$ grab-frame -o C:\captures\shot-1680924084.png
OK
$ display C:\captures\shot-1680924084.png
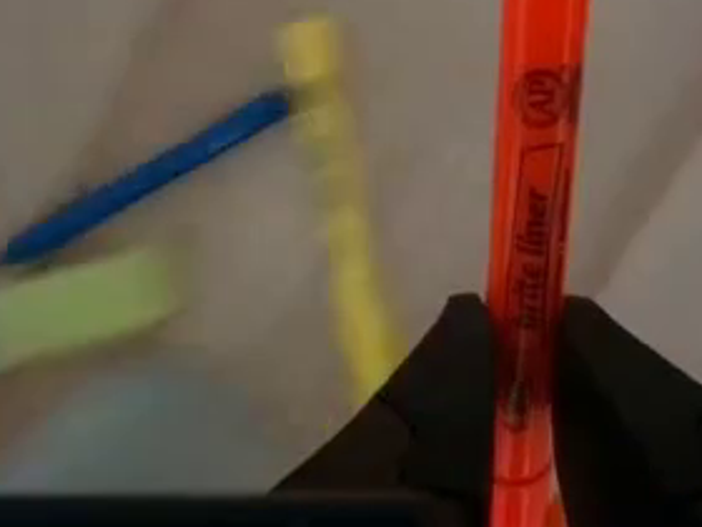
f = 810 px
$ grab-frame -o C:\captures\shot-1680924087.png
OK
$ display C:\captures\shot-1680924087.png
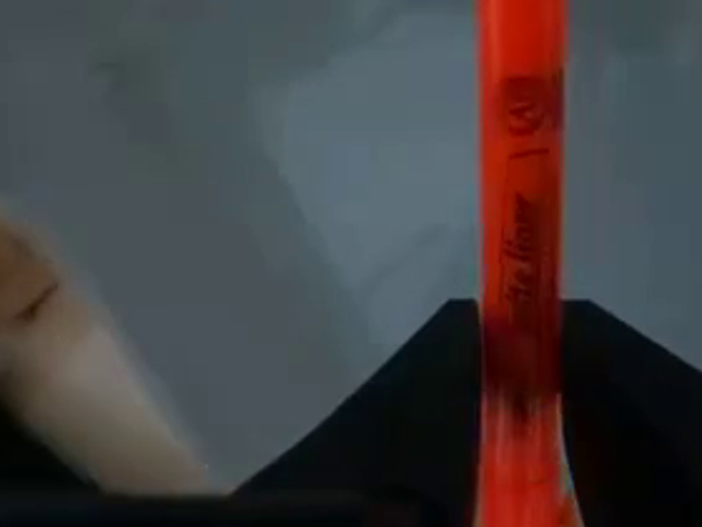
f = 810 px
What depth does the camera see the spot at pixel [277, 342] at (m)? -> Roughly 0.249 metres.
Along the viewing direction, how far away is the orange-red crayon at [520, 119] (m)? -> It's roughly 0.085 metres from the lens.
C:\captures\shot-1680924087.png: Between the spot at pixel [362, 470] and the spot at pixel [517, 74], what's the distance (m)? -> That's roughly 0.044 metres.
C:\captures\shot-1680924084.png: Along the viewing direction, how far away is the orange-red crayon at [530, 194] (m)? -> Close to 0.084 metres.
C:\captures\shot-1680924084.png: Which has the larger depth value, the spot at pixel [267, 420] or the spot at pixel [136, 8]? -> That would be the spot at pixel [267, 420].
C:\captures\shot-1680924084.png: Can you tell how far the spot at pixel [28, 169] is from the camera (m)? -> It's 0.212 metres away.
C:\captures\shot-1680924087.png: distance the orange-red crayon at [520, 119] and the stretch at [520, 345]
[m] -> Roughly 0.026 metres in a straight line.
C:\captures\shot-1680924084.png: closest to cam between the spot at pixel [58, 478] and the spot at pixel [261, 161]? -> Pretty sure it's the spot at pixel [261, 161].
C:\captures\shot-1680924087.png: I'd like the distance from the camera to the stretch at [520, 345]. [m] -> Somewhere near 0.094 metres.
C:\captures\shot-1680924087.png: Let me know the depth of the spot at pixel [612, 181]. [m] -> Looks like 0.196 metres.
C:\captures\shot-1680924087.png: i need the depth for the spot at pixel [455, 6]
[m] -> Estimated at 0.186 metres.
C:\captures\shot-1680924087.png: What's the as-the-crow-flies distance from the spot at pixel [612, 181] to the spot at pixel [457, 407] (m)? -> About 0.137 metres, straight-line.
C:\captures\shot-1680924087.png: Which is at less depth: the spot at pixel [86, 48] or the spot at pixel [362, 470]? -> the spot at pixel [362, 470]
